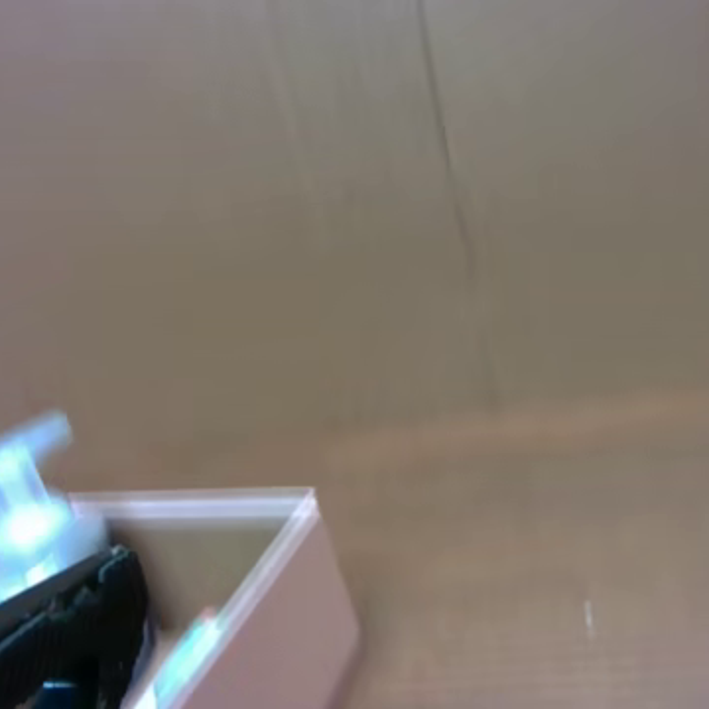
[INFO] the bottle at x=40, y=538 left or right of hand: Left.
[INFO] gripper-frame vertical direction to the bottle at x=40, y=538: Down.
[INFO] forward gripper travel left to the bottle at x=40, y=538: 7.8 inches.
